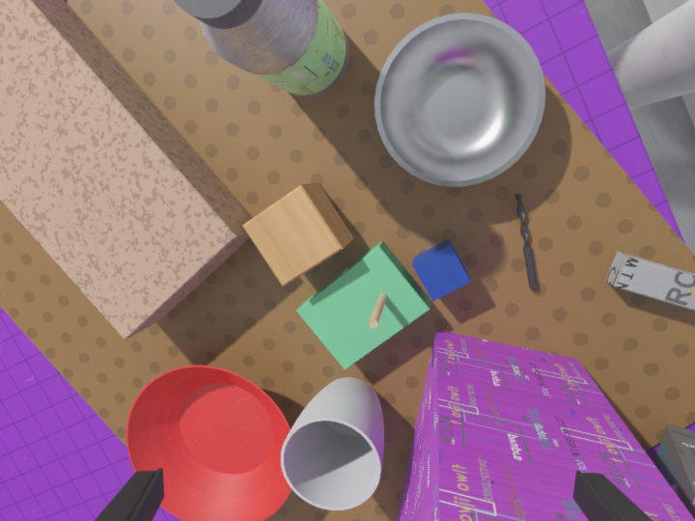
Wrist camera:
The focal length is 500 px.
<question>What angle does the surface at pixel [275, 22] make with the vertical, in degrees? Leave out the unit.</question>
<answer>21</answer>
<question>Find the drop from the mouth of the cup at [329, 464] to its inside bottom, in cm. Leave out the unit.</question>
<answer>6.2</answer>
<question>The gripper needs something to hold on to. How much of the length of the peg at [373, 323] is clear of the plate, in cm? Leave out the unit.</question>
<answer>4.9</answer>
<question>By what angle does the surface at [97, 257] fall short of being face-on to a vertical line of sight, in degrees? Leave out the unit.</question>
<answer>0</answer>
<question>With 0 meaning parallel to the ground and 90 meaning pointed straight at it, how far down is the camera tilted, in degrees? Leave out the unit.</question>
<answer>75</answer>
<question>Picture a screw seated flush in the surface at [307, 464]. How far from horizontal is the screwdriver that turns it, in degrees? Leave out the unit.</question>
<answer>3</answer>
